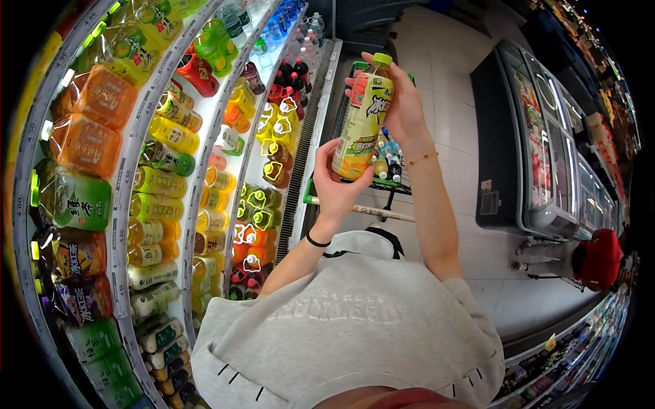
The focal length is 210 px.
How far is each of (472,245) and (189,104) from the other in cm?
228.0

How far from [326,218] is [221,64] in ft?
1.893

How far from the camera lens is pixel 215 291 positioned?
768 mm

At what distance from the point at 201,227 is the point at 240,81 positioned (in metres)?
0.582

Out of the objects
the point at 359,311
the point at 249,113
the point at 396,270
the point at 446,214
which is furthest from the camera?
the point at 249,113

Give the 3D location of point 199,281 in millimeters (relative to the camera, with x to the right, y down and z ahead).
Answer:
(-487, 296, 657)

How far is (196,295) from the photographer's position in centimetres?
66.2

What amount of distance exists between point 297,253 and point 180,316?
515 millimetres

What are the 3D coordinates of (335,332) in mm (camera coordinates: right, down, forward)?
(11, 162, 229)

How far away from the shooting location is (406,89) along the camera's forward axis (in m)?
0.266

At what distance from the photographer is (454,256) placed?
1.166 ft

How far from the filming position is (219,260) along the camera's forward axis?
771 mm

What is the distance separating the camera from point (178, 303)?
1.645 feet

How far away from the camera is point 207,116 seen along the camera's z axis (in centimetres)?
53.9

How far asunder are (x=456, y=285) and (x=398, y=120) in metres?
0.295

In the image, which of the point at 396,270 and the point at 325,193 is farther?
the point at 396,270

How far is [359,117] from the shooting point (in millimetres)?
299

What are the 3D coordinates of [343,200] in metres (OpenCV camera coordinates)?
(0.029, -0.006, 0.350)

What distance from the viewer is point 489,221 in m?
1.474

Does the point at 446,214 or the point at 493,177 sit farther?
the point at 493,177

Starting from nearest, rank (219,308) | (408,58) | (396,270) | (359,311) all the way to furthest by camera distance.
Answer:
(359,311) → (219,308) → (396,270) → (408,58)

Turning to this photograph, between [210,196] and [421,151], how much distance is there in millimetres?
687
